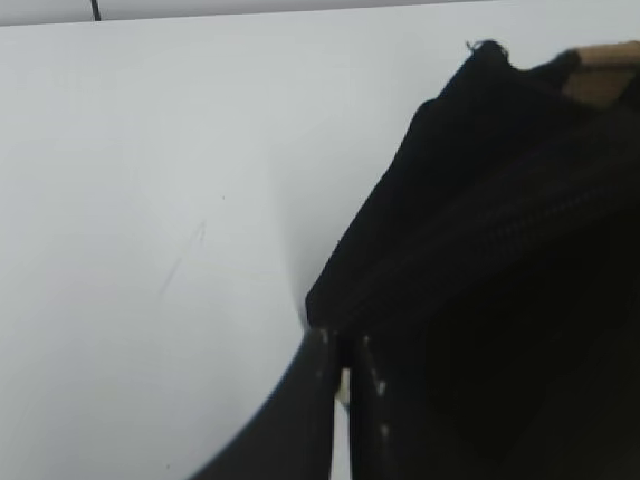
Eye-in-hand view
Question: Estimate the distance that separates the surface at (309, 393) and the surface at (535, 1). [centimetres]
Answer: 54.4

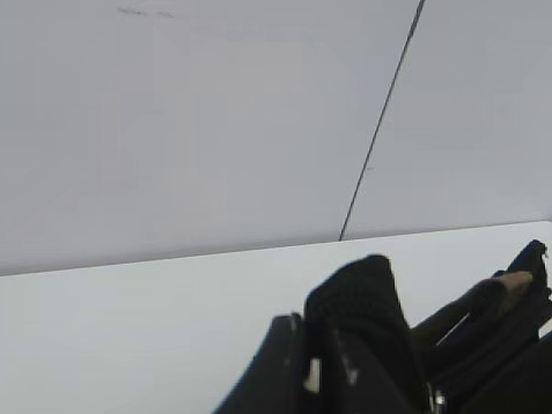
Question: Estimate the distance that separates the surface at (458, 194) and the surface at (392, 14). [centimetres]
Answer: 26.8

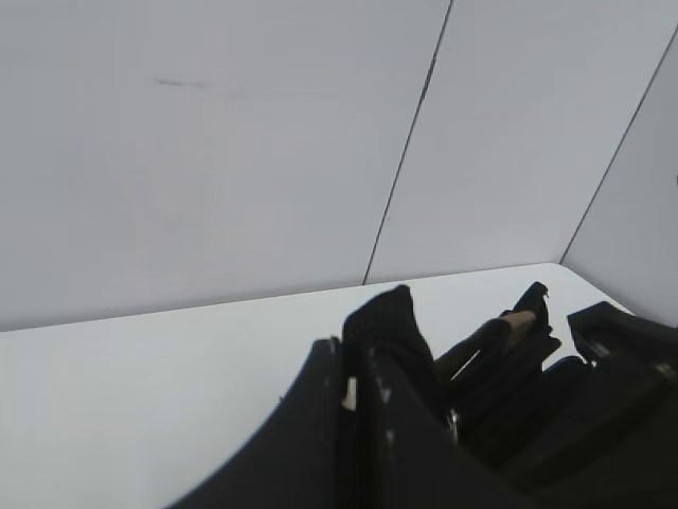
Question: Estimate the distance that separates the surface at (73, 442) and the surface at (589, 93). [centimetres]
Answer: 68.1

